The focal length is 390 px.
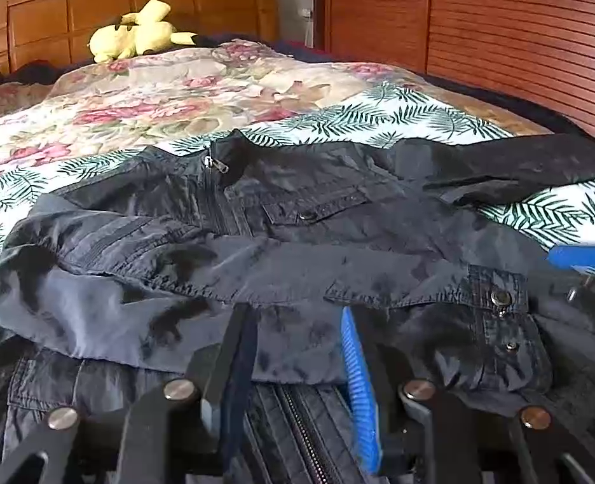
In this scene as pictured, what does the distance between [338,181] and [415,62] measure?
903 mm

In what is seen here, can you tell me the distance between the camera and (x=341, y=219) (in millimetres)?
393

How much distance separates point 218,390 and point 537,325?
0.256 metres

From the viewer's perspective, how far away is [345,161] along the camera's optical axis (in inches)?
20.09

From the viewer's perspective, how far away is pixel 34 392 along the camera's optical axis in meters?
0.192

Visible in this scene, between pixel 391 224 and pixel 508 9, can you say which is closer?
pixel 391 224

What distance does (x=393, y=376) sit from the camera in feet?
0.289

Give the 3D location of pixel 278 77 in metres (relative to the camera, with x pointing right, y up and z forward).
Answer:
(-0.056, 0.469, 1.046)

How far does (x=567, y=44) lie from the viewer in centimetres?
62.9

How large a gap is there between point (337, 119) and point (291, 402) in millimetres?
608

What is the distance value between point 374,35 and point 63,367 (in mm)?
1437

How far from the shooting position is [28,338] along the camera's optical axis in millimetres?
234

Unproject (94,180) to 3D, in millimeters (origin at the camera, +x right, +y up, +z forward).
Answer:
(-265, 76, 455)

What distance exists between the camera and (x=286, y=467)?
17.1cm

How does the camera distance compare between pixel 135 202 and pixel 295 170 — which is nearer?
pixel 135 202

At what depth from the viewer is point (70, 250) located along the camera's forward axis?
1.087 feet

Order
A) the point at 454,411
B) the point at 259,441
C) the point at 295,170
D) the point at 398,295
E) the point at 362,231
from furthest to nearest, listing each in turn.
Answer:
the point at 295,170
the point at 362,231
the point at 398,295
the point at 259,441
the point at 454,411

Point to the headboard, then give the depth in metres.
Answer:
(133, 2), 1.449 metres
